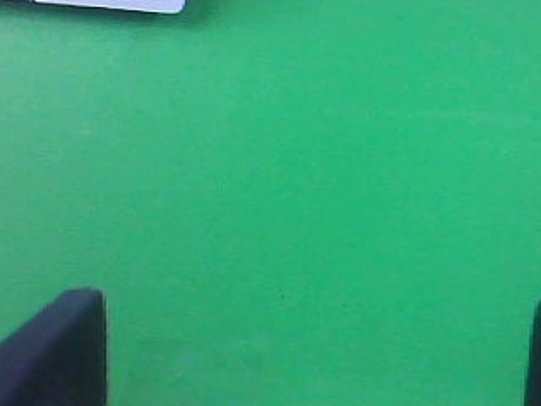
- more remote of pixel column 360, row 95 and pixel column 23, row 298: pixel column 360, row 95
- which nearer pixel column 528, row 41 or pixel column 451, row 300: pixel column 451, row 300
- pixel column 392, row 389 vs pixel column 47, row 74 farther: pixel column 47, row 74
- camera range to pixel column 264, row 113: 48.8 cm
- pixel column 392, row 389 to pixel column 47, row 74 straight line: 27.6 cm
